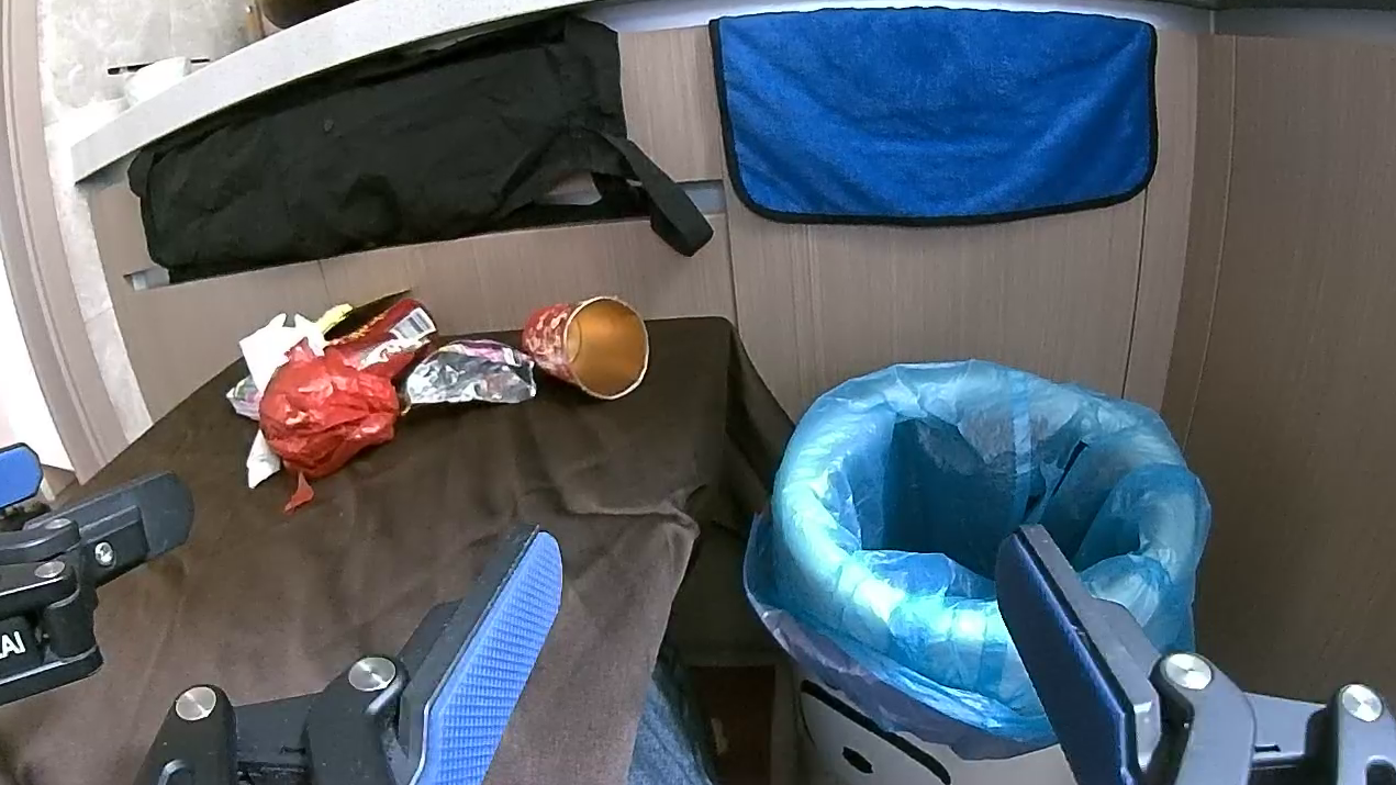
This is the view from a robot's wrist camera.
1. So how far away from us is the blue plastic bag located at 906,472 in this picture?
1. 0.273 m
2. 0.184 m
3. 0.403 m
3. 0.403 m
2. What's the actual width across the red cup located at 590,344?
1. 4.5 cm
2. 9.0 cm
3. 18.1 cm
2. 9.0 cm
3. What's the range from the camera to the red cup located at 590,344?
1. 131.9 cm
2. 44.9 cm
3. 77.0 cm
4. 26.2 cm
2. 44.9 cm
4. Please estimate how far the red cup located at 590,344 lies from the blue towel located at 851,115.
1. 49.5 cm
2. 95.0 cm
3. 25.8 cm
3. 25.8 cm
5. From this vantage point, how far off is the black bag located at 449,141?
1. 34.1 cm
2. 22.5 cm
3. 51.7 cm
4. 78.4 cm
3. 51.7 cm
